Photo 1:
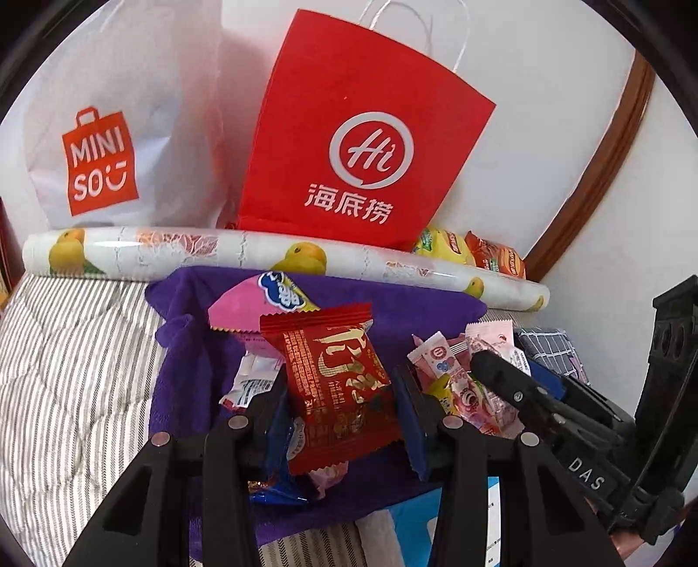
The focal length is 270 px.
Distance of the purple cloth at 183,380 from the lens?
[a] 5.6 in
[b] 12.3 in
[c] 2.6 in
[a]

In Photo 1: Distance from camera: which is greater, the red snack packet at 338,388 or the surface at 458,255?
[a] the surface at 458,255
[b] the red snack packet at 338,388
[a]

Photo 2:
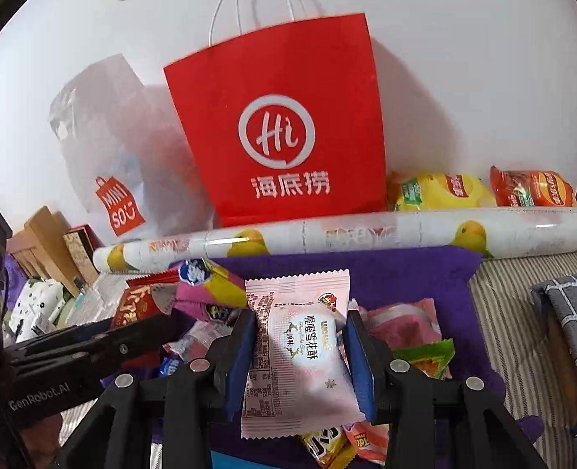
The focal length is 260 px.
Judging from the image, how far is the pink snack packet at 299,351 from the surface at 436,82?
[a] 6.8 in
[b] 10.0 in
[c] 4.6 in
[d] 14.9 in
[d]

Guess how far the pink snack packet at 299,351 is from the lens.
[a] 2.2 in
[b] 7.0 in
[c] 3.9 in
[c]

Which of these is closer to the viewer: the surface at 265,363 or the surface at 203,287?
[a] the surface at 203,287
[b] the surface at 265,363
[b]

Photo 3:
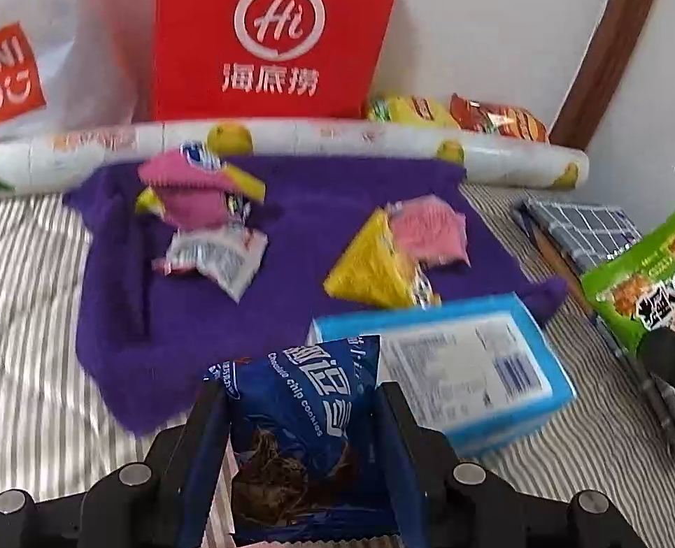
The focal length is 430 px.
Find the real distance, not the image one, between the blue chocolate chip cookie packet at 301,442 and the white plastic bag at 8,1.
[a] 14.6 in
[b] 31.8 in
[a]

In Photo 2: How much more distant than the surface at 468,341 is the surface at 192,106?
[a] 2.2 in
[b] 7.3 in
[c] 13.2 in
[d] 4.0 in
[d]

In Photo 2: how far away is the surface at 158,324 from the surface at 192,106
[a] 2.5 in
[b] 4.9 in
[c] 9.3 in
[c]

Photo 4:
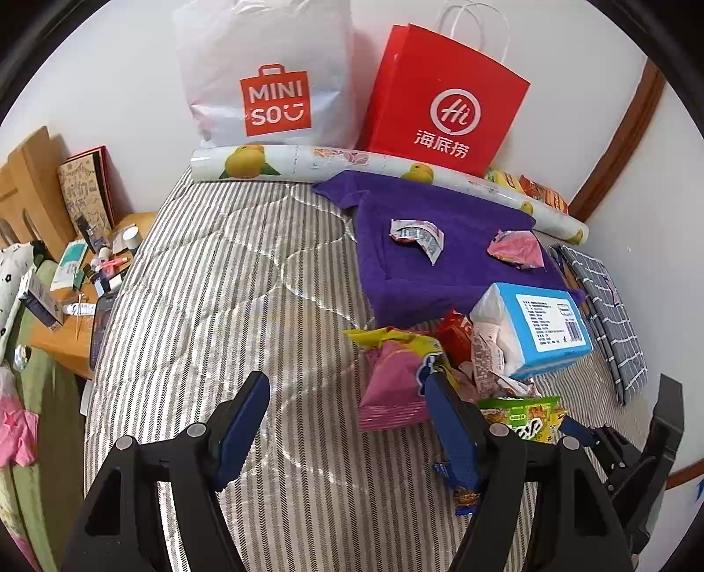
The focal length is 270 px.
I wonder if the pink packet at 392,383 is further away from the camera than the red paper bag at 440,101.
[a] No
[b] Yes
[a]

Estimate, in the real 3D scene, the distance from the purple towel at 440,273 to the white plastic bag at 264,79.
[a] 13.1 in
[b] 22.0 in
[a]

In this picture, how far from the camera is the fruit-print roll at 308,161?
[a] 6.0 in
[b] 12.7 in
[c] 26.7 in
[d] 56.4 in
[b]

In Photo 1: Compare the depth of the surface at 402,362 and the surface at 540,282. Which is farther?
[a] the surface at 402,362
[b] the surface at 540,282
[b]

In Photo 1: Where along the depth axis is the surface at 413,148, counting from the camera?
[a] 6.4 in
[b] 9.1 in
[b]

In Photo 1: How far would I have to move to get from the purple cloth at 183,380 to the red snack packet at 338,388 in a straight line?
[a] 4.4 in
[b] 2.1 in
[a]

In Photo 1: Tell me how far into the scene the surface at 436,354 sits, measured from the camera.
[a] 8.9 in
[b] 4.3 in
[a]

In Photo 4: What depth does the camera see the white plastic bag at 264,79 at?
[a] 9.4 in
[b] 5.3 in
[a]

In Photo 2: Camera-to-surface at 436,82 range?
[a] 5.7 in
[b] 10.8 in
[b]

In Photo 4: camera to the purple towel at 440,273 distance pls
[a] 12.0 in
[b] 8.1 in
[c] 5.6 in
[a]

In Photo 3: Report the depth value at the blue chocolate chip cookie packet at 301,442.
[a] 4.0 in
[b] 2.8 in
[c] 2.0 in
[a]

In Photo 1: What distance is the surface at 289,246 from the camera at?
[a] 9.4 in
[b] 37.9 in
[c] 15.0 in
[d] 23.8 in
[a]

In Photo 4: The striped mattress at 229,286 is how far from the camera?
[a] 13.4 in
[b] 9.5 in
[b]

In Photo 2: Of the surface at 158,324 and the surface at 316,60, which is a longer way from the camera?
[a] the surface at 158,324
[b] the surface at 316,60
[b]

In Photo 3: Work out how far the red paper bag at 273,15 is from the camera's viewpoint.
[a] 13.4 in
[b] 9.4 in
[a]

